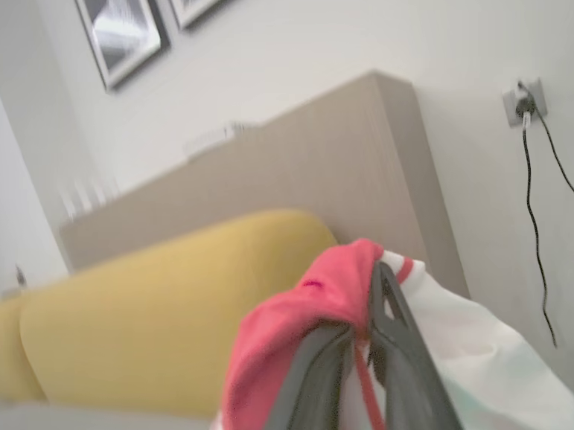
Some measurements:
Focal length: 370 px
From the camera, how far is point (402,54)?
95.6 cm
How much distance separates the camera from point (339,74)?
107.9 cm
Quick one: depth of point (48,332)?
118.2 cm
Depth estimate for point (500,271), please.
87.0 cm
For point (25,351) and point (84,63), which is farther from the camera?
point (84,63)
Can you tell if point (275,15) is more than 49 cm away from the camera? Return a boolean.
true
I want to know how far point (48,332) is from point (402,54).
129.0 cm
